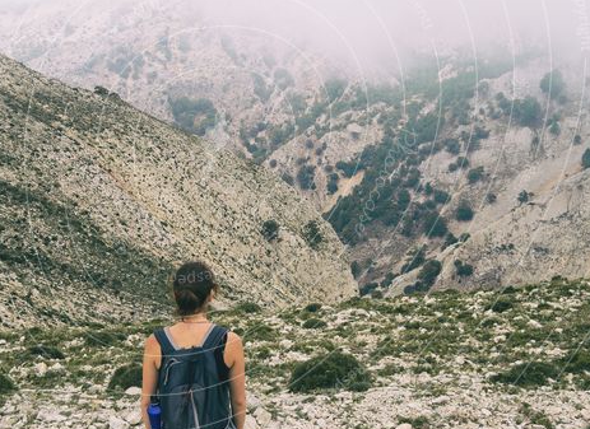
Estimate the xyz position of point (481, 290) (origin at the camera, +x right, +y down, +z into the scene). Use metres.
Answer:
(8.83, 3.64, 34.22)

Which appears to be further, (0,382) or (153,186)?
(153,186)

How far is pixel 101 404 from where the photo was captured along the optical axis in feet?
53.1

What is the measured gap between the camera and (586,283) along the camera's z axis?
31923 millimetres

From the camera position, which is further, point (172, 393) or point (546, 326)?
point (546, 326)

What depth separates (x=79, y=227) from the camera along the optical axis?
5444 cm

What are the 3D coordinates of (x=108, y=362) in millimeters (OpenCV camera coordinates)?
(-5846, 4647, 21031)

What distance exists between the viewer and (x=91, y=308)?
47217mm

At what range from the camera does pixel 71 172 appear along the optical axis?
5989 centimetres

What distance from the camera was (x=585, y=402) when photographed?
16.1 metres

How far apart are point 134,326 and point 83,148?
39484 millimetres

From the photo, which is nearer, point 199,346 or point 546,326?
point 199,346

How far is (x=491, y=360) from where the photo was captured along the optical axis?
19784 mm

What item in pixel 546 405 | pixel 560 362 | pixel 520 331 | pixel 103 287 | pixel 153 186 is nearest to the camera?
pixel 546 405

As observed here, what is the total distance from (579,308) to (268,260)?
156 feet

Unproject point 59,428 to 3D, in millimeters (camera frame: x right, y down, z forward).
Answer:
(-5033, 4577, 14241)

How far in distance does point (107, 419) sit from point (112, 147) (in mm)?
57263

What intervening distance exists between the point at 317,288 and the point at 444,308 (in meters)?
50.0

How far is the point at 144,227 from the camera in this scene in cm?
5923

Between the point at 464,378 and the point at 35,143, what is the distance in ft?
172

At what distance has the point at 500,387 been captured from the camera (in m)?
17.3

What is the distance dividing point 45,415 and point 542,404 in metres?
11.1

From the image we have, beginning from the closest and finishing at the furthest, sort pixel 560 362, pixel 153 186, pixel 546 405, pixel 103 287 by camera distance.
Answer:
pixel 546 405 < pixel 560 362 < pixel 103 287 < pixel 153 186
